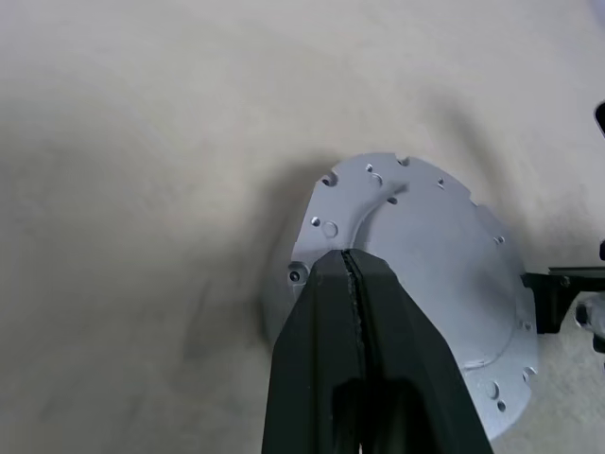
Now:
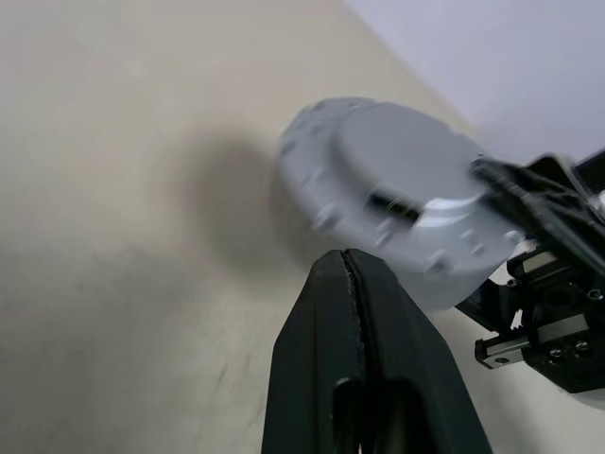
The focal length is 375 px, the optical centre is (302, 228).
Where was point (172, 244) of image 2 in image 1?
[163, 142]
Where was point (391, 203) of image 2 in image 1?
moved
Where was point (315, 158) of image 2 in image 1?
moved
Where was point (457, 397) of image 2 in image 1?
on the gripper
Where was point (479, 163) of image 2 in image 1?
moved
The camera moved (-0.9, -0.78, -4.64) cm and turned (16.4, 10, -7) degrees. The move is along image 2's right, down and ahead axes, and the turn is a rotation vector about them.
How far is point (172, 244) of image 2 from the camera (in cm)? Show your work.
In image 1: (163, 142)
Lens distortion: small
Corrected for the turn = (163, 142) rotated by (-16.4, -10, 7) degrees = (94, 227)
Shift in x = 94 - 172 = -78 px
Pixels from centre = 94 - 302 = -208 px
Depth = (focal length · move right - pixels from centre · move ahead) / shift = (375 · (-0.9) - (-208) · (-4.64)) / (-78) = (-337.5 - 965.12) / (-78) = -1302.62 / (-78) = 16.7 cm
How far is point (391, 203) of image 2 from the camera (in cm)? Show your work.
In image 1: it moved, so can't triangulate
Estimated depth ≈ 10.5 cm
